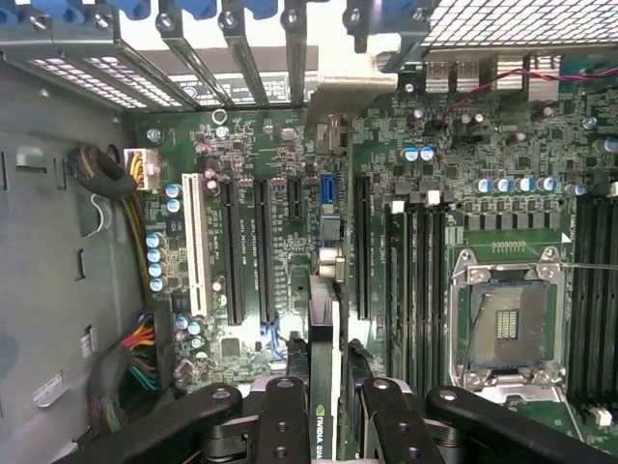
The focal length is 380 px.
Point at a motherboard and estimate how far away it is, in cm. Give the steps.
Location: (458, 226)
Edge pixels: (150, 268), (610, 268)
Size in the image = 610 - 150 = 460 px
Physical size ~ 26.8 cm
Depth = focal length * physical size / size in the image = 380 * 26.8 / 460 = 22.1 cm
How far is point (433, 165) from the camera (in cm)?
23.6
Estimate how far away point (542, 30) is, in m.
0.174
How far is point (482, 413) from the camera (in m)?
0.092
